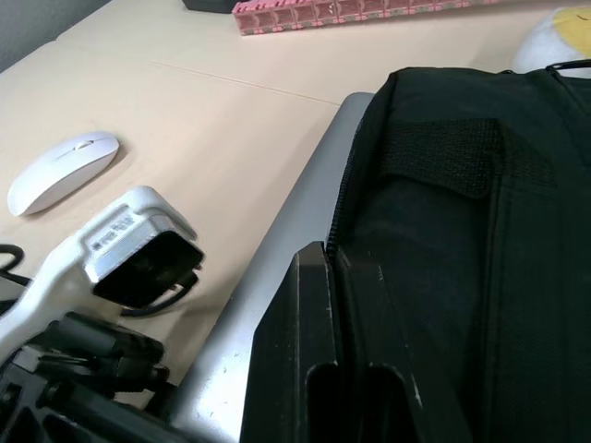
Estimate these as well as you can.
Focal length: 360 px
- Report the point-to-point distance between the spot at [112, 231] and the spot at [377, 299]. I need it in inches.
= 4.6
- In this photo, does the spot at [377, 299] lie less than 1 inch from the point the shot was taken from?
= nope
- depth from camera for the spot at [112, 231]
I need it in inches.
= 5.7
